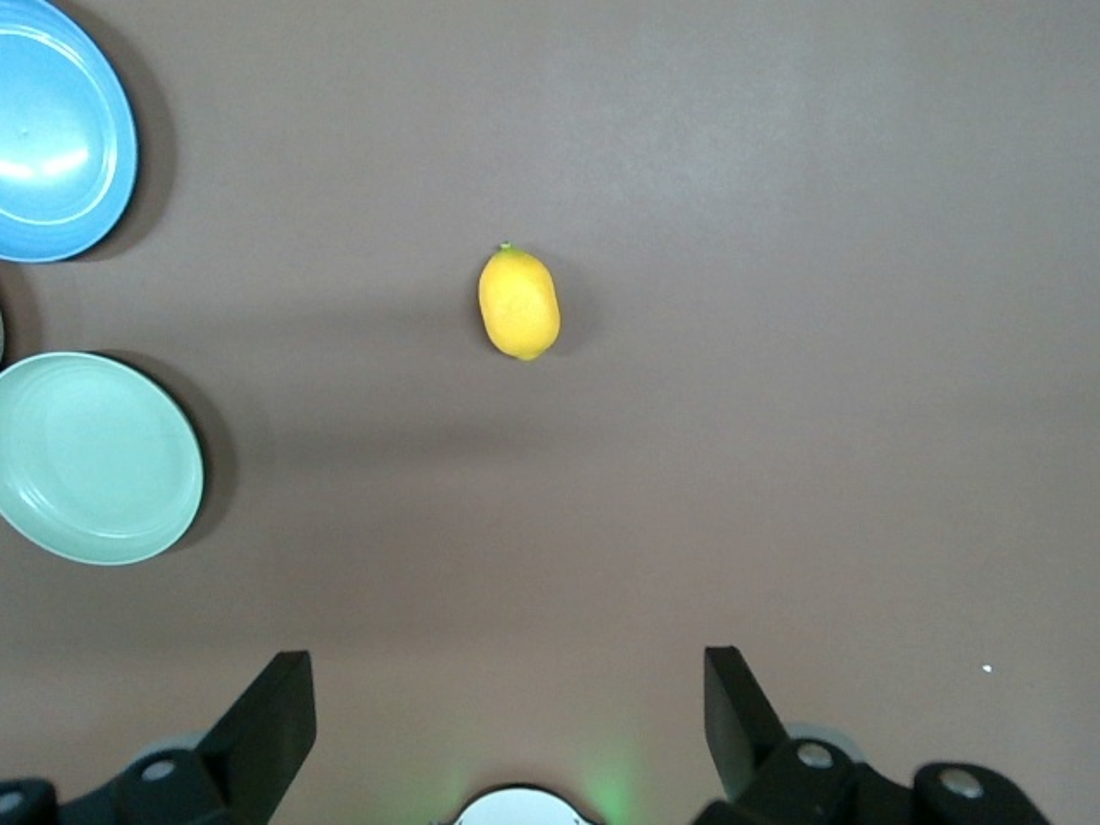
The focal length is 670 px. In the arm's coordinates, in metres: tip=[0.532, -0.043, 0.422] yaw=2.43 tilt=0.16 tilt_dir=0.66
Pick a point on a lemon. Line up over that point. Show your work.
Lemon: at (518, 296)
Going straight down, the gripper lands at: (550, 351)
Offset right in the image ≈ -0.022 m
Offset up in the image ≈ 0.053 m
Image right, in the arm's axes = (cos(yaw), sin(yaw)) = (cos(2.43), sin(2.43)) = (-0.757, 0.653)
Image up, in the arm's axes = (-sin(yaw), cos(yaw)) = (-0.653, -0.757)
Move = offset right * image right + offset up * image up = -0.022 * (-0.757, 0.653) + 0.053 * (-0.653, -0.757) = (-0.018, -0.054) m
Goal = tip + move = (0.532, -0.043) + (-0.018, -0.054) = (0.514, -0.097) m
Length of the move = sqrt((-0.018)^2 + (-0.054)^2) = 0.057 m
Already lined up (within 0.02 m)? 0.057 >= 0.02, so no
